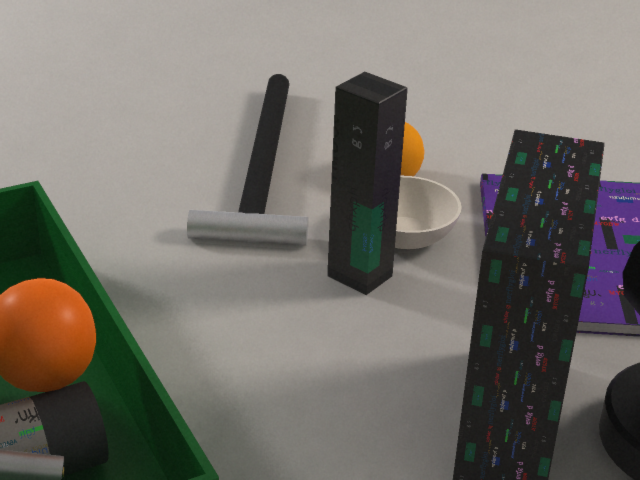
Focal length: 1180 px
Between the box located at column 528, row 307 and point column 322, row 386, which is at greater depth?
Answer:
Point column 322, row 386
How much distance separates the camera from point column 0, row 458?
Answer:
76.4 cm
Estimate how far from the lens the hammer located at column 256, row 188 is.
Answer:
113.2 cm
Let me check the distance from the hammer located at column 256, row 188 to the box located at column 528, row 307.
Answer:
44.3 cm
